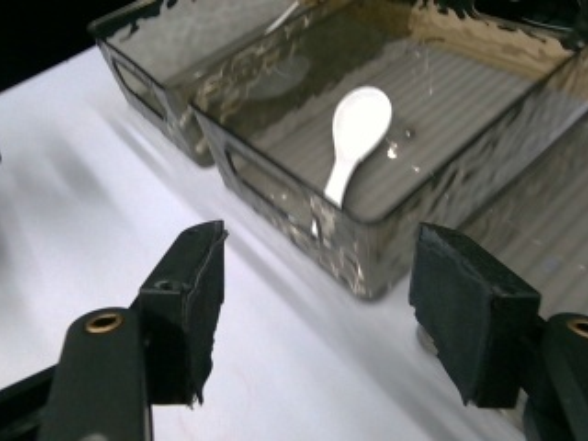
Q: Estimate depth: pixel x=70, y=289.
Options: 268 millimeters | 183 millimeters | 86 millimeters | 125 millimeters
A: 268 millimeters
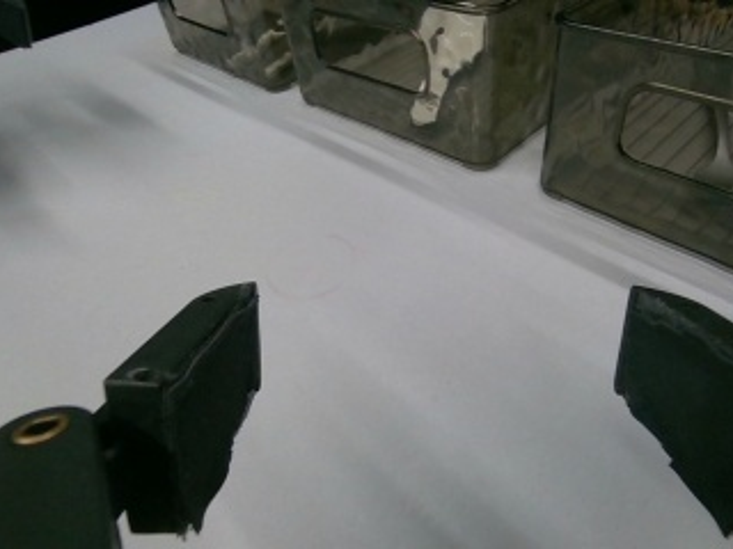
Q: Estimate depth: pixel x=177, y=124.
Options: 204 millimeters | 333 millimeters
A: 333 millimeters
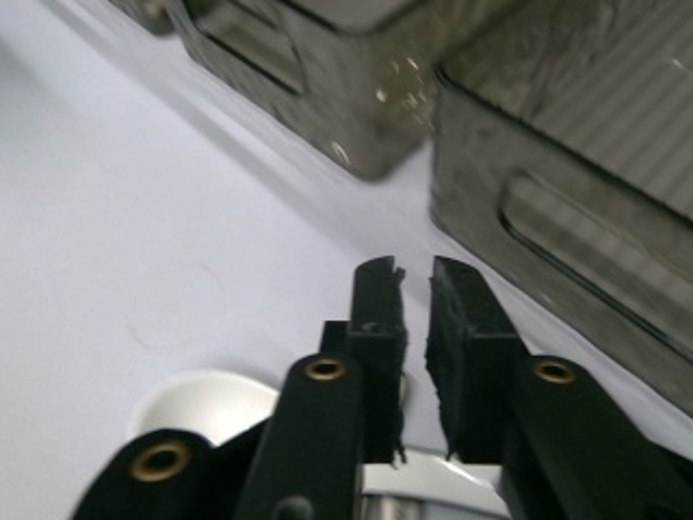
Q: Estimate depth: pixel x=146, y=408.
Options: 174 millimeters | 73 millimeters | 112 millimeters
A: 174 millimeters
